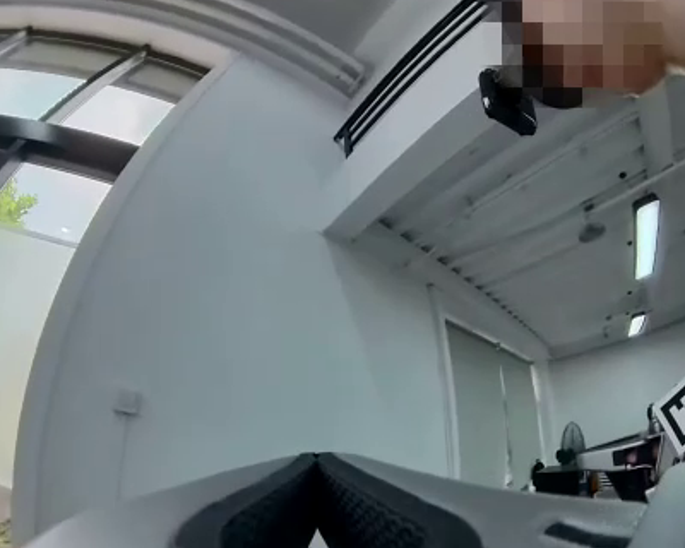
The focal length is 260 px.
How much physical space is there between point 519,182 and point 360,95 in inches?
91.43

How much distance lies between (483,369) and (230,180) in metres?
3.22

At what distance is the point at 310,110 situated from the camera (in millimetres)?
2562

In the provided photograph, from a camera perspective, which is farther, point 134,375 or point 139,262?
point 139,262

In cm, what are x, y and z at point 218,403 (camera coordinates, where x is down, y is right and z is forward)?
(50.1, -48.8, 86.0)

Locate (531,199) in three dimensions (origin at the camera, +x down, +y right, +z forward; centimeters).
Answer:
(-58.5, 137.6, 172.4)

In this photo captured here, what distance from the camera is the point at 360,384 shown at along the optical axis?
133.9 centimetres

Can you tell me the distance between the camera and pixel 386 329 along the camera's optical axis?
168.4 centimetres

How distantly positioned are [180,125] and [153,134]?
0.692ft

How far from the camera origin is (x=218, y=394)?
2.871 feet

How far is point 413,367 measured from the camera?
5.573 ft

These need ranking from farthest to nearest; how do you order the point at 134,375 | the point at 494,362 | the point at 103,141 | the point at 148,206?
the point at 494,362, the point at 103,141, the point at 148,206, the point at 134,375

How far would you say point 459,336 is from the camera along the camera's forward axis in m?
2.73

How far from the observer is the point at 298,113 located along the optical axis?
2371 mm

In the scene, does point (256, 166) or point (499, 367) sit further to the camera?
point (499, 367)

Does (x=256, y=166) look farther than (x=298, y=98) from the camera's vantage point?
No

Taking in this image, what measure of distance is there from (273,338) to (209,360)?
0.32m

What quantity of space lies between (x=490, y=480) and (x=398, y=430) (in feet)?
6.41

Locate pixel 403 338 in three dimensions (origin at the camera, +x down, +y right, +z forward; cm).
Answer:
(43.8, 43.1, 176.0)

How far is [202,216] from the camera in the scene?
1222mm

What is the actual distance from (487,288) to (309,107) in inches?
107.20

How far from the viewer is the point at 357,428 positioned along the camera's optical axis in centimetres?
118.9

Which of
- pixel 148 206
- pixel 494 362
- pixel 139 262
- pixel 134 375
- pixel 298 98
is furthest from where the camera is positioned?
pixel 494 362
